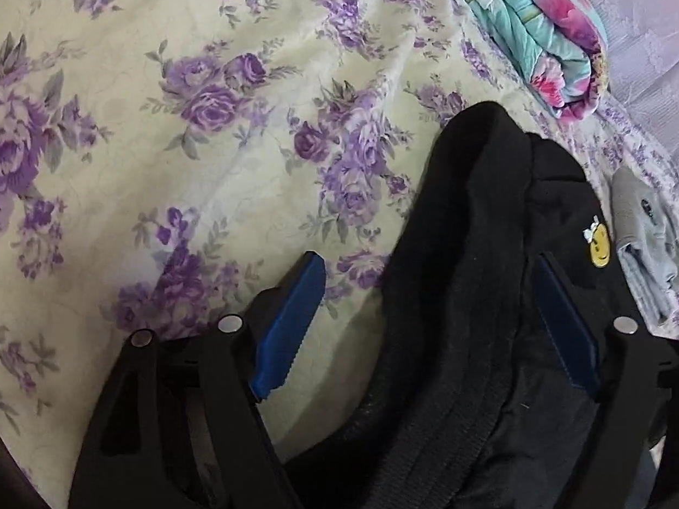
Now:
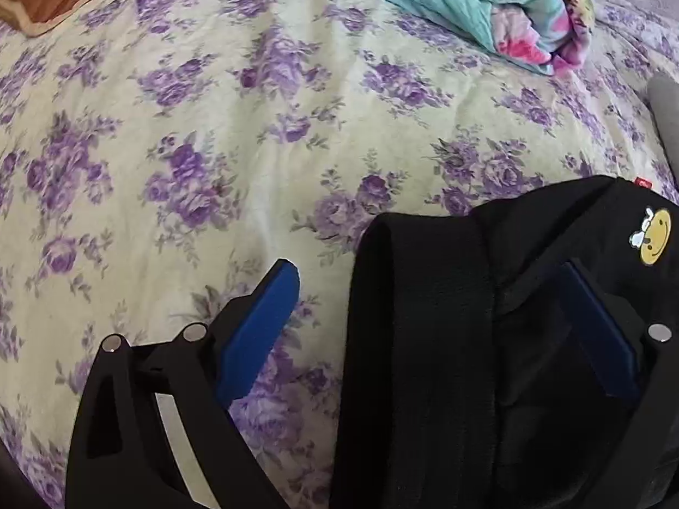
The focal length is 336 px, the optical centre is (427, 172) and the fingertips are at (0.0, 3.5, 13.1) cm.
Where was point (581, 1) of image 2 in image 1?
[602, 76]
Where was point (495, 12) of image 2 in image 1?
[542, 55]
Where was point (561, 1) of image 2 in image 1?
[589, 70]
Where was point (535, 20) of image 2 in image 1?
[566, 75]
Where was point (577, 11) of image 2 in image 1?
[597, 81]
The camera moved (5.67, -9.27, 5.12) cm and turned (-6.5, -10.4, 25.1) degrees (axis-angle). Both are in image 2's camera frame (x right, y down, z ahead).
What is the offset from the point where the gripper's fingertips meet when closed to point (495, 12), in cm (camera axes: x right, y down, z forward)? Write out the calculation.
Match in image 1: (542, 55)
Lens distortion: too large to triangulate
Depth by eye: about 26.3 cm
Right of the camera: about 5.9 cm
Down from the camera: about -13.9 cm
Offset = (right, down, depth) - fingertips = (5.9, -13.9, 26.3) - (0.0, 3.5, 13.1) = (5.9, -17.4, 13.2) cm
Between the fingers? no
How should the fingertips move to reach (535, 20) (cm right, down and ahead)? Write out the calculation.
Match in image 1: (566, 75)
Lens distortion: too large to triangulate
Depth by eye: about 26.4 cm
Right of the camera: about 9.6 cm
Down from the camera: about -13.4 cm
Offset = (right, down, depth) - fingertips = (9.6, -13.4, 26.4) - (0.0, 3.5, 13.1) = (9.6, -16.9, 13.3) cm
Between the fingers? no
